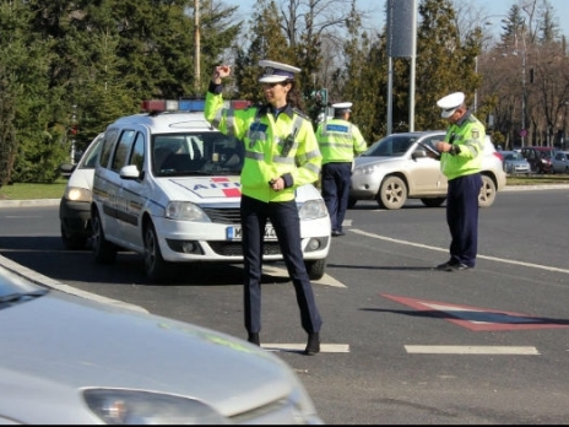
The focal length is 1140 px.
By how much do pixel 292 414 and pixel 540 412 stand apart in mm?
1562

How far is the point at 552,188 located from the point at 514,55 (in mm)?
23392

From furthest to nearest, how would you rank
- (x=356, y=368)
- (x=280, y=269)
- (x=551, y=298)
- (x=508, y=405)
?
(x=280, y=269), (x=551, y=298), (x=356, y=368), (x=508, y=405)

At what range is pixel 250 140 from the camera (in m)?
7.45

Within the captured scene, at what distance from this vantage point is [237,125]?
24.7 feet

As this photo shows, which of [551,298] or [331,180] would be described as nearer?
[551,298]

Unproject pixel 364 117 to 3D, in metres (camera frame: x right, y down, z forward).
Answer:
(2.07, -2.48, 29.57)

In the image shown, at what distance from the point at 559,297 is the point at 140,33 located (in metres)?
48.1

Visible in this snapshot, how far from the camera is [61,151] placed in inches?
1654

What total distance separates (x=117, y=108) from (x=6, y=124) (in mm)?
4953

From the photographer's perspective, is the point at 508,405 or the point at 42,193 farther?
the point at 42,193

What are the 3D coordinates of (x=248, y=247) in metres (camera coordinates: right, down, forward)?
(-0.23, 0.22, 7.34)

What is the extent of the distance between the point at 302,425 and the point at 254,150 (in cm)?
413

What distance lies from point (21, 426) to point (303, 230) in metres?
7.64

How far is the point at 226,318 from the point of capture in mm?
9109

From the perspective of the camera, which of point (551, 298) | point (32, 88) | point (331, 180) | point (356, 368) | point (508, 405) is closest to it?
point (508, 405)

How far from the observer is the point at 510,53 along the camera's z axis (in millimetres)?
4992

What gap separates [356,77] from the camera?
29.3 metres

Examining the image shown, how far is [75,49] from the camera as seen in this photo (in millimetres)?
48780

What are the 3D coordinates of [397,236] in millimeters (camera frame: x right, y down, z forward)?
(1608, 322, 16275)

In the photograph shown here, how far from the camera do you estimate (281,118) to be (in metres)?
7.45

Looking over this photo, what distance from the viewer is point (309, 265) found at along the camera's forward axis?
36.6 feet

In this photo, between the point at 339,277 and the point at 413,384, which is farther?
the point at 339,277
